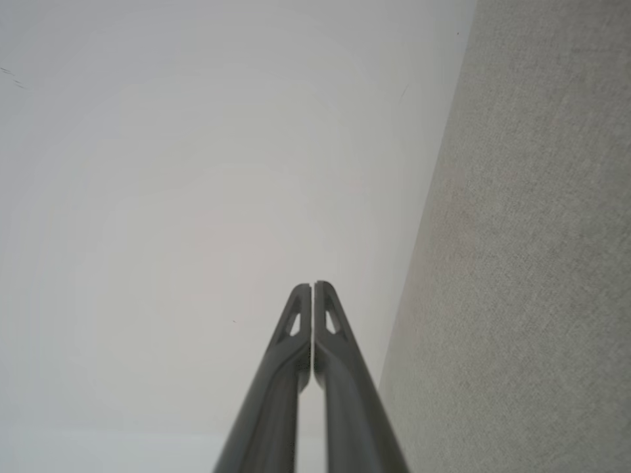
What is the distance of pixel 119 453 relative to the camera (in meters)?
0.87

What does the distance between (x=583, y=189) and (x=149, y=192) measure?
60.2 centimetres

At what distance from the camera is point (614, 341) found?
14.5 cm

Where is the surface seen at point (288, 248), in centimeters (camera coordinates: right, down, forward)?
(-5.5, 2.5, 64.2)

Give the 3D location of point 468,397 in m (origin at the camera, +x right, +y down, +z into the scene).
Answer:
(0.127, 0.134, 0.268)

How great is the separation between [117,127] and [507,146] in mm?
562

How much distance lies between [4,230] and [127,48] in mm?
419

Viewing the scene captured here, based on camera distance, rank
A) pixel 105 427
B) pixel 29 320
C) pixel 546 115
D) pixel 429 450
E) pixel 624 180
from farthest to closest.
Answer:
1. pixel 105 427
2. pixel 29 320
3. pixel 429 450
4. pixel 546 115
5. pixel 624 180

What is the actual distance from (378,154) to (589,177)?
43.0 cm

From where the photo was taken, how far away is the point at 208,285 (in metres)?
0.64

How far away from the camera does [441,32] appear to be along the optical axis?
481 millimetres

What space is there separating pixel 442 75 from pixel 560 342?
46.2 cm

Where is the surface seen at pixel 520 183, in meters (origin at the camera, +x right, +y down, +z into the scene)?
(0.137, -0.035, 0.216)

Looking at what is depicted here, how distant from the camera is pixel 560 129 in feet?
0.60

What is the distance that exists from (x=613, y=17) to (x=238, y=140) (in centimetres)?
48.8

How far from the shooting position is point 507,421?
0.22 m

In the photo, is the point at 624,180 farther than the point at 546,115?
No

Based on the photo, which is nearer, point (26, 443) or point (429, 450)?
point (429, 450)

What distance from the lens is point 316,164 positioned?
57.6cm

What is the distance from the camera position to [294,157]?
1.865 ft

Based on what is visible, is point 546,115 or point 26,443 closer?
point 546,115

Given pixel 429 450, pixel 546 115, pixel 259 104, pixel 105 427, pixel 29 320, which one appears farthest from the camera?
pixel 105 427

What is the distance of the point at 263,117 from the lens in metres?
0.54
